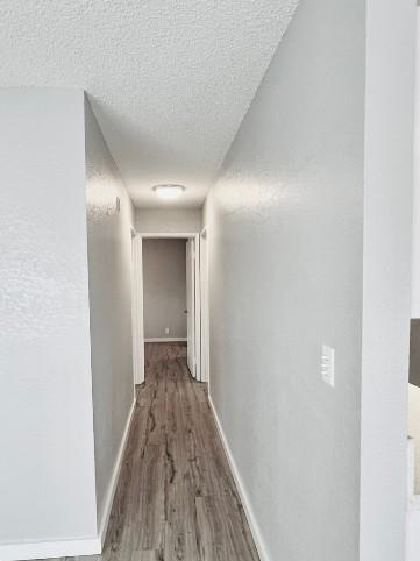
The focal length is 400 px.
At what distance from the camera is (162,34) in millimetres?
1619

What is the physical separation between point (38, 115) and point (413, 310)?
6.28 feet

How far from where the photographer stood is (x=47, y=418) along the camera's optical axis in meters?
1.99

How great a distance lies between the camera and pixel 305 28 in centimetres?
141

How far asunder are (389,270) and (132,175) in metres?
3.12

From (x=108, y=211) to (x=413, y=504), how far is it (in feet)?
7.95

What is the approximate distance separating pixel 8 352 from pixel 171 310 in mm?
6521

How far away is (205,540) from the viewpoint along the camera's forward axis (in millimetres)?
2094

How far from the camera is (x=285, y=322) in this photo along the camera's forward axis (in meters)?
1.61

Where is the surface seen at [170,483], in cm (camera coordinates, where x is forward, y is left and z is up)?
(269, 28, -141)

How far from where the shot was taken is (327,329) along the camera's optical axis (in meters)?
1.19

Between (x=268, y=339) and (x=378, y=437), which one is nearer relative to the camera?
(x=378, y=437)

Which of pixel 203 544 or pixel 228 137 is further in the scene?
pixel 228 137

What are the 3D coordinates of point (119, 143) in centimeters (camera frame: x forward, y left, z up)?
(288, 65, 97)

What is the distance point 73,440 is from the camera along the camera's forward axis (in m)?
2.01

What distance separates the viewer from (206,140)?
9.48 ft

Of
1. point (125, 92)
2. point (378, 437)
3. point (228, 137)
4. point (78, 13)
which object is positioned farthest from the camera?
point (228, 137)

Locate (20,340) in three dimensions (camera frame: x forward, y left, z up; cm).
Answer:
(199, 97, -31)

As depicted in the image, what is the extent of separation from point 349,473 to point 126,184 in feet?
11.6

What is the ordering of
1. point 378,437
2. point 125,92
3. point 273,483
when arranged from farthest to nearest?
point 125,92 > point 273,483 > point 378,437

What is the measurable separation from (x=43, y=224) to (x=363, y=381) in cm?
168

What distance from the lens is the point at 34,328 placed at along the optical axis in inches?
78.6

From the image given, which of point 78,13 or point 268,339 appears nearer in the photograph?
point 78,13
